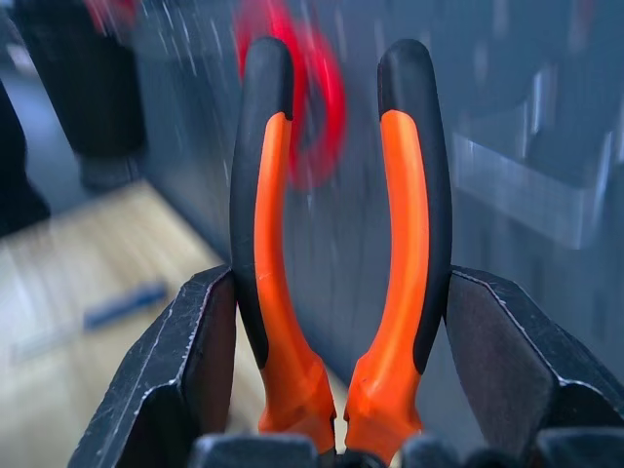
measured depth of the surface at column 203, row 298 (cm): 7.8
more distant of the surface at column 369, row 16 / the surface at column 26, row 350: surface at column 26, row 350
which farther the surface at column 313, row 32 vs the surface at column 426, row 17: surface at column 313, row 32
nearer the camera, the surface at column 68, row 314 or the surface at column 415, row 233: surface at column 415, row 233
